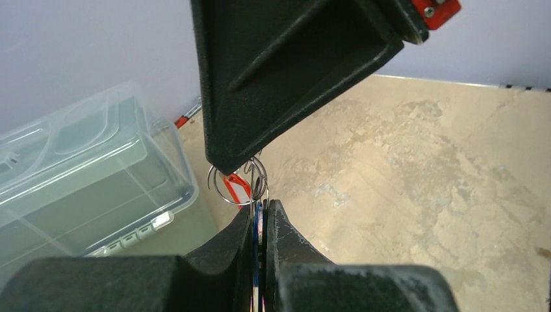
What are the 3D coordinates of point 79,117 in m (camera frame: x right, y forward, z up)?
(-0.264, 0.365, 0.054)

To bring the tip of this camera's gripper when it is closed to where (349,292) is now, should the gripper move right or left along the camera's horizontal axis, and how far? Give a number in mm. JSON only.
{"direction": "right", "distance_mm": 16}

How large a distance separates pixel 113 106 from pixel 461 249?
1.558 ft

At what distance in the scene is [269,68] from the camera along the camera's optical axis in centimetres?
9.3

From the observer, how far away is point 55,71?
1.658ft

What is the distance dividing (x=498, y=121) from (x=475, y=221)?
211 mm

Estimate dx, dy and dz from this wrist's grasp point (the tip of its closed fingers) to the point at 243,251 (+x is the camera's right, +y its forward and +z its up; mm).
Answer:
(-3, -66, -3)

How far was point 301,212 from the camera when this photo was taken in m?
0.43

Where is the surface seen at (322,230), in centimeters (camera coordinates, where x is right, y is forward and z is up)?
(6.2, 40.3, -10.4)

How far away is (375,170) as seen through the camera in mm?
455

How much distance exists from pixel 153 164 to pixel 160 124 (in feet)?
0.35

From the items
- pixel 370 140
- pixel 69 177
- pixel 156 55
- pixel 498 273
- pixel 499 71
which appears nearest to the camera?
pixel 69 177

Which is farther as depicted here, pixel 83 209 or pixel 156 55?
pixel 156 55

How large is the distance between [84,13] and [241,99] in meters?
0.60

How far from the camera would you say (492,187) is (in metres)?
0.38

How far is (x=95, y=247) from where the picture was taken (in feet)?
1.08

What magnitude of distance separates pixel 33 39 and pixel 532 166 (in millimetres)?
812

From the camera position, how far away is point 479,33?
525mm

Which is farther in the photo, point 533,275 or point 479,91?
point 479,91

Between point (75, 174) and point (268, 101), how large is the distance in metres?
0.28

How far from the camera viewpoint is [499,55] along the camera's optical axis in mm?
533

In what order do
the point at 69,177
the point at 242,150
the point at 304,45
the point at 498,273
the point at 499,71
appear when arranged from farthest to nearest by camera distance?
the point at 499,71 → the point at 498,273 → the point at 69,177 → the point at 242,150 → the point at 304,45

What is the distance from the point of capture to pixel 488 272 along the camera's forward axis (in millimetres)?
314

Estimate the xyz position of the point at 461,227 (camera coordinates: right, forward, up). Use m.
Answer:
(0.234, 0.357, -0.089)

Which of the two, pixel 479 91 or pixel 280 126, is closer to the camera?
pixel 280 126

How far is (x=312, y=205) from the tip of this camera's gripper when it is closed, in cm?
29.9

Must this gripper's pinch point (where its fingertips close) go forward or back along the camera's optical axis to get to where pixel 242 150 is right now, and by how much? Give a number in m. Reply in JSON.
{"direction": "back", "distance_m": 0.038}
